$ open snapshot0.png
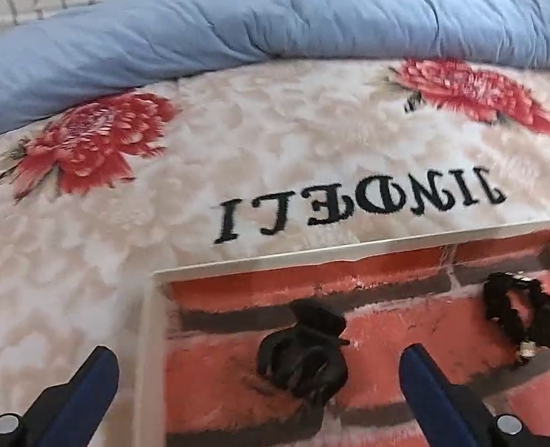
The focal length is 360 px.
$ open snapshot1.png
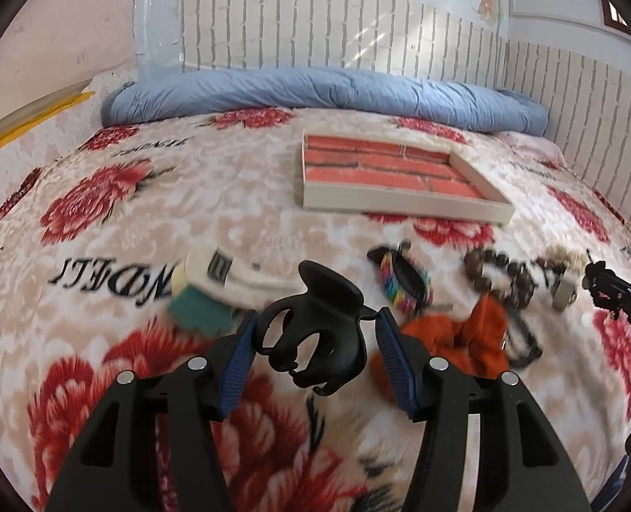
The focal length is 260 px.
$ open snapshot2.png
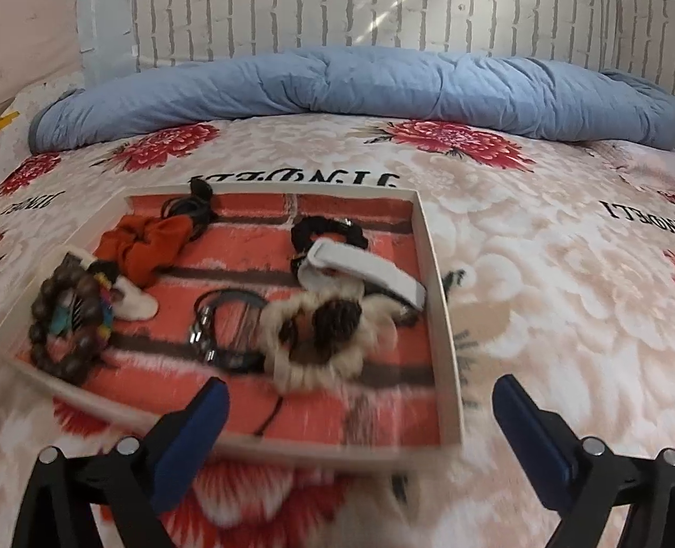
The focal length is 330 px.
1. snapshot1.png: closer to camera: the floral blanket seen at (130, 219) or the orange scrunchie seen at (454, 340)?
The orange scrunchie, it seems.
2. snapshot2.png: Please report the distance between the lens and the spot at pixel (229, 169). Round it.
Approximately 42 cm.
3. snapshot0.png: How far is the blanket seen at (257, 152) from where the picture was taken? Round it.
I'd say 37 cm.
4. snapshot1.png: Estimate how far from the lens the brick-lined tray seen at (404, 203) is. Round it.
The camera is 30 cm from the brick-lined tray seen at (404, 203).
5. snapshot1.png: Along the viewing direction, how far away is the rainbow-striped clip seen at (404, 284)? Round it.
21 cm.
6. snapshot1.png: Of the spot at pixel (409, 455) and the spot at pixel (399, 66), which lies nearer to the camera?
The spot at pixel (409, 455), by the look of it.
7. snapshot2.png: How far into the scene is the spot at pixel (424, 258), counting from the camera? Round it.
Close to 24 cm.
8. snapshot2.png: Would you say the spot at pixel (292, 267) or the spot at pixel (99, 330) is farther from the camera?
The spot at pixel (292, 267) lies farther out.
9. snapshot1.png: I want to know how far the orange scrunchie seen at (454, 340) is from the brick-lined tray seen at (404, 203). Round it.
About 19 cm.
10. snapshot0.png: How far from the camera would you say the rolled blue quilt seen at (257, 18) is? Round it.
That's 51 cm.
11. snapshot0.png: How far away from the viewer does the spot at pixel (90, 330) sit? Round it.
23 cm or so.
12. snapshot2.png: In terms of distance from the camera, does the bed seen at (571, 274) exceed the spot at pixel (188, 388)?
Yes.
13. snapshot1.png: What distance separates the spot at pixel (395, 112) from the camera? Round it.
Somewhere near 80 cm.
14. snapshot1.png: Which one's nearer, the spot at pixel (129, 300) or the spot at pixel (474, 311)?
The spot at pixel (474, 311), it seems.
